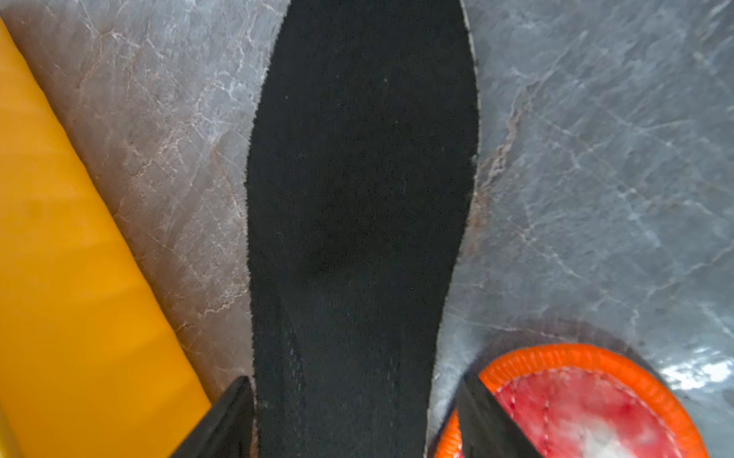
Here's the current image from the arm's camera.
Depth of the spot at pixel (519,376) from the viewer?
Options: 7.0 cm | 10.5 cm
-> 10.5 cm
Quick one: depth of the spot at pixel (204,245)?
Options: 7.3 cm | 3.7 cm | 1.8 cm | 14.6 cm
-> 14.6 cm
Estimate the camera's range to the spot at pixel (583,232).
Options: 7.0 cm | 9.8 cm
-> 9.8 cm
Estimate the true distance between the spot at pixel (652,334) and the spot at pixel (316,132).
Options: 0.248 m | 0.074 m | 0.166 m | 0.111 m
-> 0.111 m
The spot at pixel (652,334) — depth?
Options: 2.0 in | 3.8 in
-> 3.8 in
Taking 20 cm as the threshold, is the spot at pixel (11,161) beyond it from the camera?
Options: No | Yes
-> No
